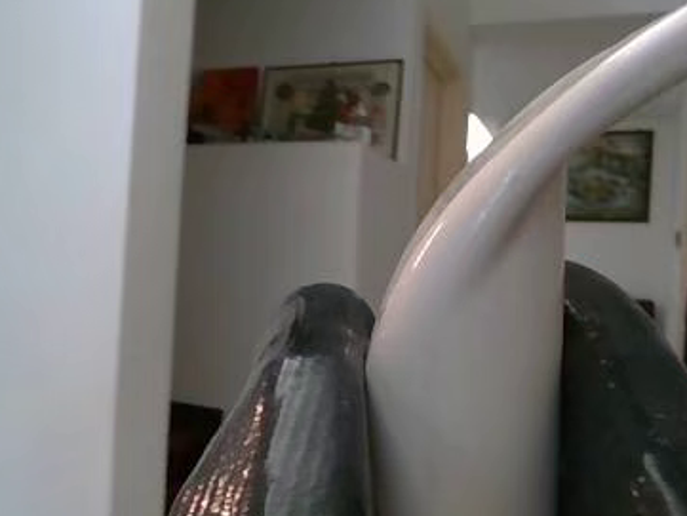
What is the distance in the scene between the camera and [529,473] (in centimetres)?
7.2

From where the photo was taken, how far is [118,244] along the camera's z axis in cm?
105.0

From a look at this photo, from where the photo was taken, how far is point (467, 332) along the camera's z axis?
0.237ft

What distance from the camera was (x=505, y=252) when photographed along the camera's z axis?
7.3cm

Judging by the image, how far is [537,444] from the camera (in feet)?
0.235

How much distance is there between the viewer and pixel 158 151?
43.23 inches

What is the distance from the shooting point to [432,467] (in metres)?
0.075
